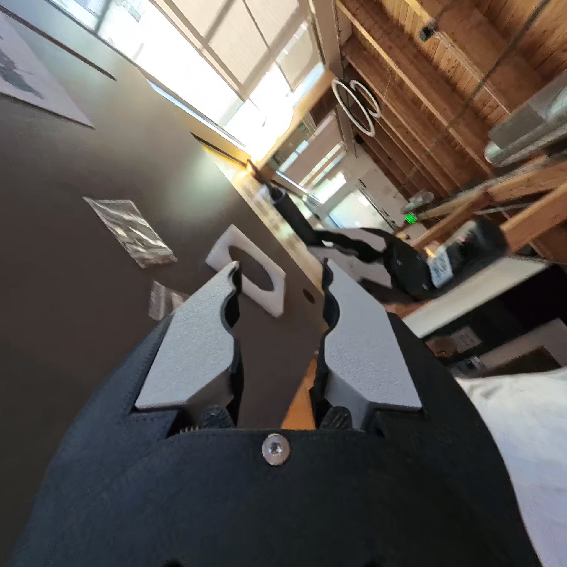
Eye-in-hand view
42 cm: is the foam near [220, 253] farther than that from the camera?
no
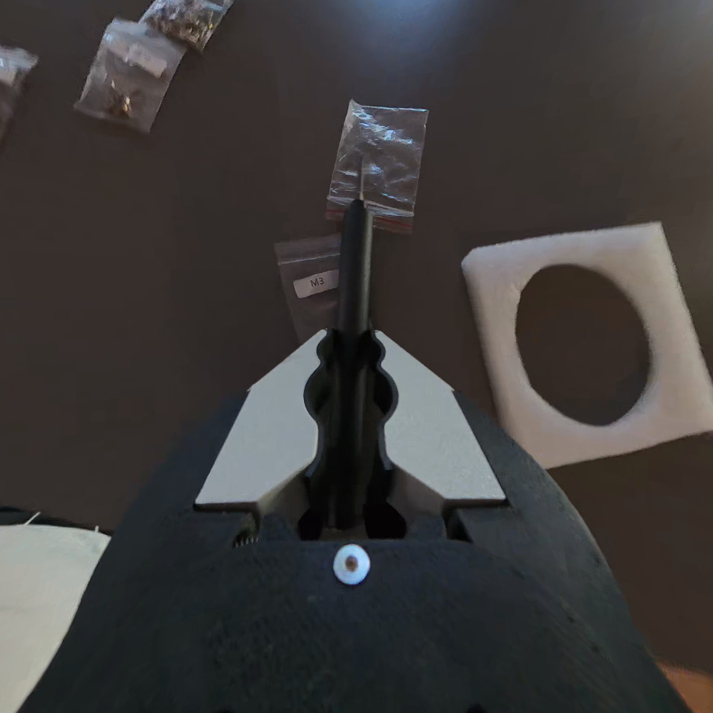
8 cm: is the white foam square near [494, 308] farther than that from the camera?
yes
